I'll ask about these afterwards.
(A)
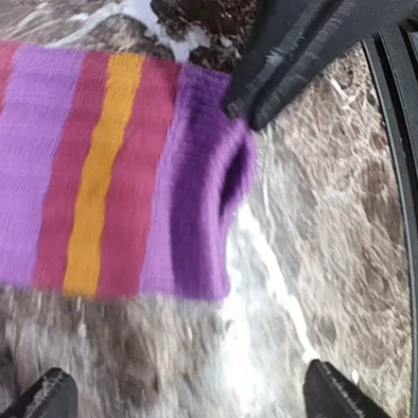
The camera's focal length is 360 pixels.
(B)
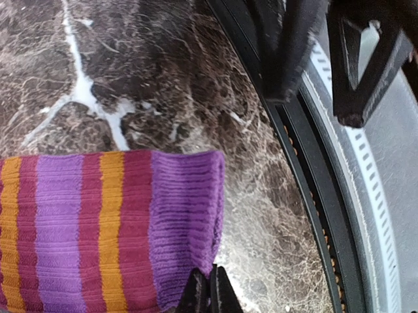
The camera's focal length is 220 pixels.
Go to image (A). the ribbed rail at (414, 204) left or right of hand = right
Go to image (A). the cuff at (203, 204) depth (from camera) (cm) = 10.8
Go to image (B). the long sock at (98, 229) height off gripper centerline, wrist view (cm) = up: 2.2
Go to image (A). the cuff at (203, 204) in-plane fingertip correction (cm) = right: 0.3 and up: 4.0
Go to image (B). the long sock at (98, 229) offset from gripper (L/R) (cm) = left: 4.9
